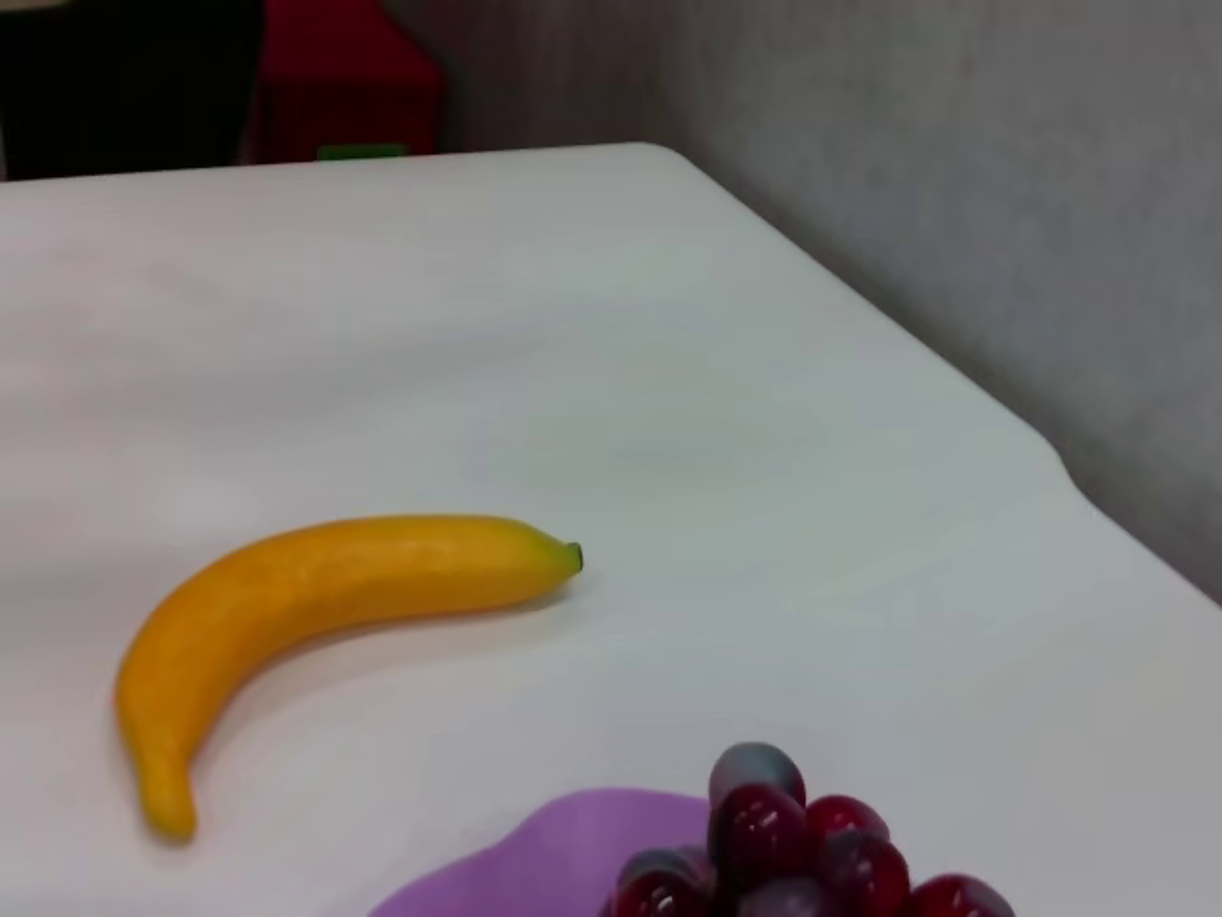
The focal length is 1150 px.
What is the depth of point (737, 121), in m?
0.949
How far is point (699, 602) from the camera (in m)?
0.513
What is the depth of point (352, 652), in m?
0.446
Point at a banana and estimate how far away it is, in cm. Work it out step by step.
Location: (316, 581)
Edges: (129, 750), (471, 516)
Size in the image = sqrt((471 - 129)**2 + (750 - 516)**2) = 414 px
Real size ~ 15.1 cm
Depth = focal length * real size / size in the image = 1150 * 15.1 / 414 = 41.9 cm
